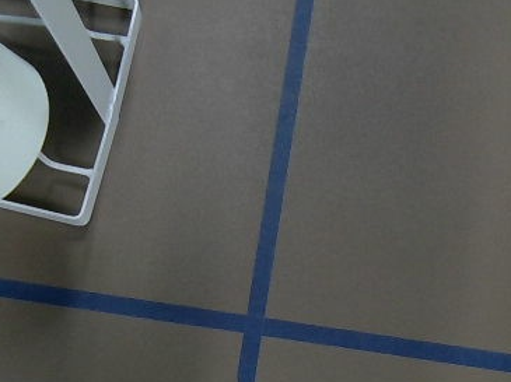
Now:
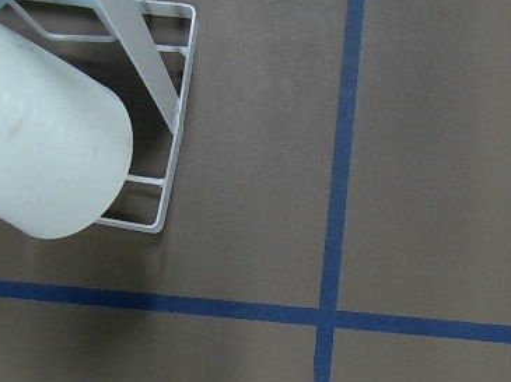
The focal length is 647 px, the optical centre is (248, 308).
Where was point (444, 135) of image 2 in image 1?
[385, 145]
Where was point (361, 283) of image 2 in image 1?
[292, 291]
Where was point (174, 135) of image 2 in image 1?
[106, 125]
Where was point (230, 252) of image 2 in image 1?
[158, 251]
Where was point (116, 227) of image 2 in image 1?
[40, 217]
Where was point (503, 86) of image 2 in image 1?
[446, 101]
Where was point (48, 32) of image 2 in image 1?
out of view
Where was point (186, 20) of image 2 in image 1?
[129, 11]
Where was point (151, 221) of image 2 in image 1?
[76, 213]
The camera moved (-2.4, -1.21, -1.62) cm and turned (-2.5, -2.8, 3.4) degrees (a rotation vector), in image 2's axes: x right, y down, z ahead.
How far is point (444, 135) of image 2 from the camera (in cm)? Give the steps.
In image 1: (385, 145)
Lens distortion: small
Without the rotation = (385, 145) rotated by (2.5, 2.8, -3.4) degrees = (409, 104)
Parallax in x = 409 - 444 = -35 px
Pixels from centre = 409 - 248 = 161 px
Depth = (focal length * move right - pixels from centre * move ahead) / parallax = (647 * (-2.4) - 161 * (-1.62)) / (-35) = (-1552.8 - (-260.82)) / (-35) = -1291.98 / (-35) = 36.9 cm
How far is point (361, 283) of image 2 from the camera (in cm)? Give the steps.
In image 1: (292, 291)
Lens distortion: small
Without the rotation = (292, 291) rotated by (2.5, 2.8, -3.4) degrees = (322, 259)
Parallax in x = 322 - 361 = -39 px
Pixels from centre = 322 - 248 = 74 px
Depth = (focal length * move right - pixels from centre * move ahead) / parallax = (647 * (-2.4) - 74 * (-1.62)) / (-39) = (-1552.8 - (-119.88)) / (-39) = -1432.92 / (-39) = 36.7 cm
